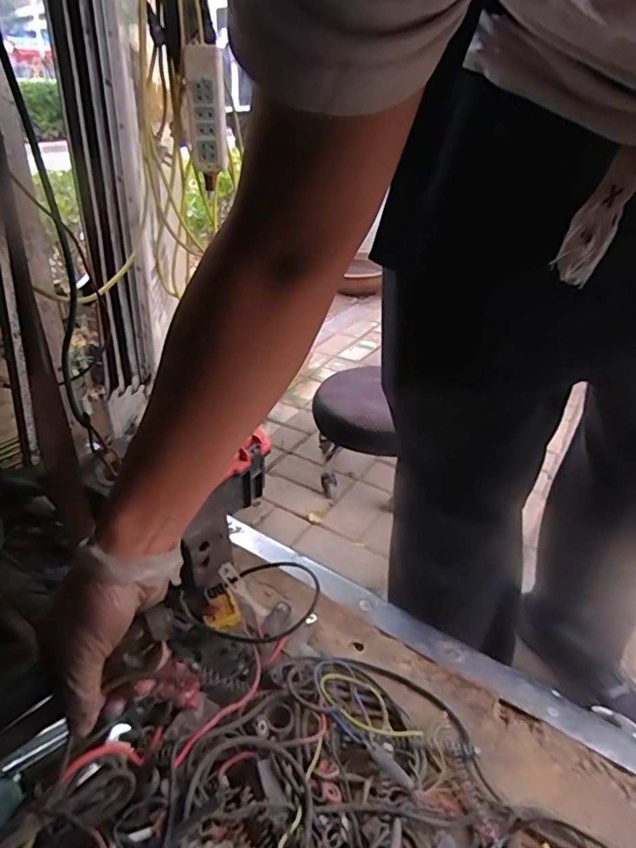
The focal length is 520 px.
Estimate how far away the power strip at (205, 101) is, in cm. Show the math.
Opposite edges: (202, 43), (209, 175)
Real size ≈ 22.3 cm
Size in the image = √((209 - 202)² + (175 - 43)²) = 132 px
Depth = focal length · real size / size in the image = 520 · 22.3 / 132 = 87.8 cm
